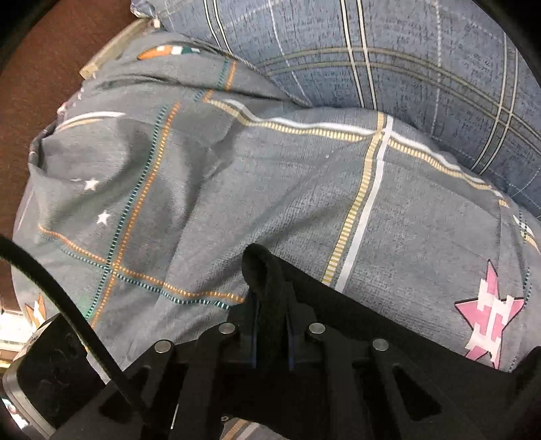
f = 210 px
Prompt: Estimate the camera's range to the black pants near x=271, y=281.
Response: 10.9 cm

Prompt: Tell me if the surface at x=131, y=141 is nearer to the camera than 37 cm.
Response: yes

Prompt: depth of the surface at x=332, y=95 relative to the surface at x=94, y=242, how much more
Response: 3.8 cm

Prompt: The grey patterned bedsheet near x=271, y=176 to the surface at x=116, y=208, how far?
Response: 15.7 cm

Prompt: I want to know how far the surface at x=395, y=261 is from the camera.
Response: 13.6 cm

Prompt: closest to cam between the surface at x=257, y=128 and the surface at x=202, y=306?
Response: the surface at x=202, y=306

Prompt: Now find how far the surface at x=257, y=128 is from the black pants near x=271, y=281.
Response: 17.5 cm

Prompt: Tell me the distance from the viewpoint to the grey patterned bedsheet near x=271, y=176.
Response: 19.0 cm

